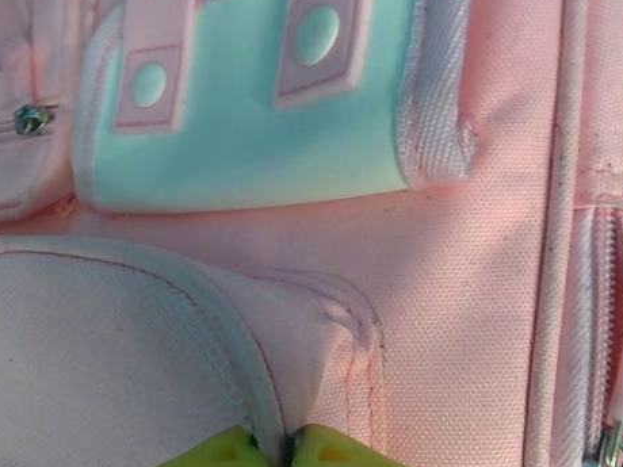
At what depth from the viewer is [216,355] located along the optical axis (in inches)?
3.36

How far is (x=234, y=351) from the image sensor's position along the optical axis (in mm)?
83

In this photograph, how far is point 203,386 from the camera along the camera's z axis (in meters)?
0.087

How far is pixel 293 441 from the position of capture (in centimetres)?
8.1

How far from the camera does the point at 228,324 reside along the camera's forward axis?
8.5cm

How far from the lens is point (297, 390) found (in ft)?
0.282

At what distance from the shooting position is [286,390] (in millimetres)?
84
